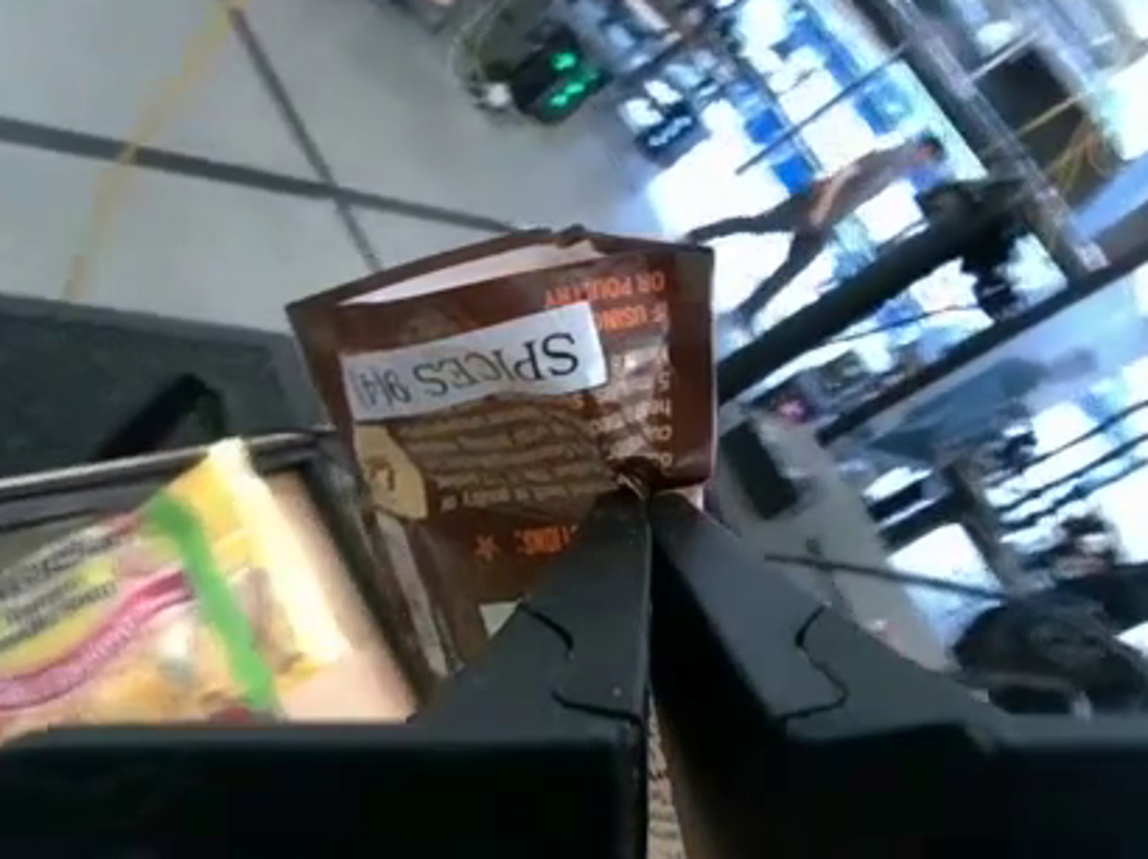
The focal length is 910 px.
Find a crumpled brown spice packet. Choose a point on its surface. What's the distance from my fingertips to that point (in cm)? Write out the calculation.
Where the fingertips would meet: at (631, 523), depth ≈ 11.0 cm
Crumpled brown spice packet: at (527, 398), depth ≈ 11.0 cm
Ahead = object depth - fingertip depth = 11.0 - 11.0 = 0.0 cm
Right of the fingertips ≈ -1.3 cm
Down from the fingertips ≈ -1.5 cm
Total distance = √(ahead² + right² + down²) = √(0.0² + (-1.3)² + (-1.5)²) = 2.0 cm
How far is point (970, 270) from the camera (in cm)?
98.7
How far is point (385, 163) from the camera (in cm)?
322.7
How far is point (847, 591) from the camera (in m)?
1.070
